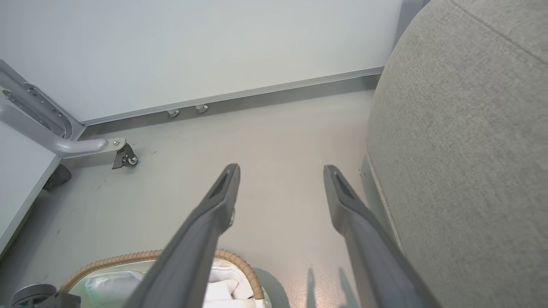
Of the pair point (445, 93) and point (42, 212), the one farther out is point (42, 212).
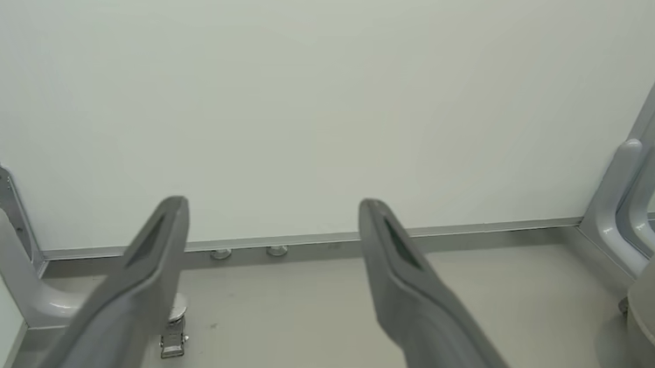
Of the pair point (387, 315) and point (518, 125), the one farther out is point (518, 125).
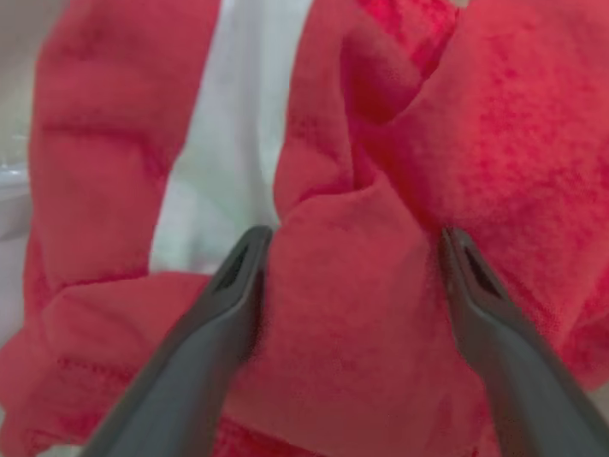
Of the pair point (175, 380) and point (602, 93), the one farther out is point (602, 93).
